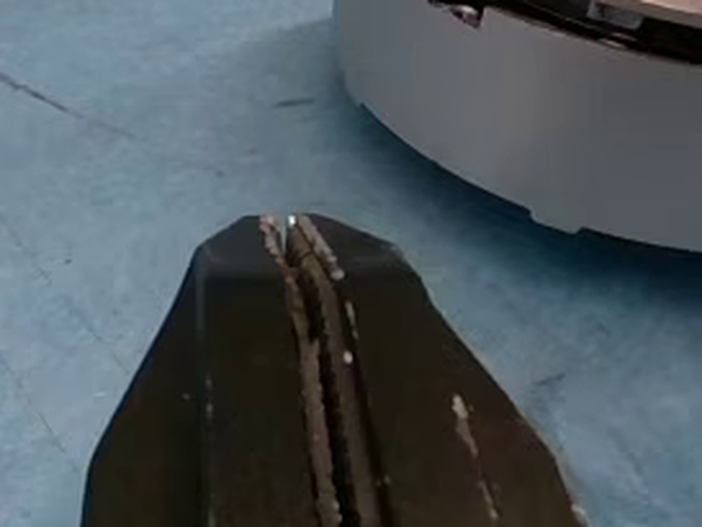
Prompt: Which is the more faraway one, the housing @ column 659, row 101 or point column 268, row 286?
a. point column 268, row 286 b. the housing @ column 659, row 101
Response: b.

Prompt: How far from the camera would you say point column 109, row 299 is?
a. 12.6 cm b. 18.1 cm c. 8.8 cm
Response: a.

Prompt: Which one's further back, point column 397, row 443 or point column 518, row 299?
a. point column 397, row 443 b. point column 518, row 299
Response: b.

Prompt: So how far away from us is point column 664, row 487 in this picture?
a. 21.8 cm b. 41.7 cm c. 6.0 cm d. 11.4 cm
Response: d.

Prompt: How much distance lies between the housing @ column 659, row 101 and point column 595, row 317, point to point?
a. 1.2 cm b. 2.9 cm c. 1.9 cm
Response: b.

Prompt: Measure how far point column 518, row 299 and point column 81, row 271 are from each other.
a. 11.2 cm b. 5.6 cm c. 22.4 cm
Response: b.

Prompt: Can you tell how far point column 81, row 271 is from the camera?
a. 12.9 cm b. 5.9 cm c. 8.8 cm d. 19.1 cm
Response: a.

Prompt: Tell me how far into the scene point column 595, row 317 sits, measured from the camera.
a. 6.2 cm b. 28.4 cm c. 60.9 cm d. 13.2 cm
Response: d.

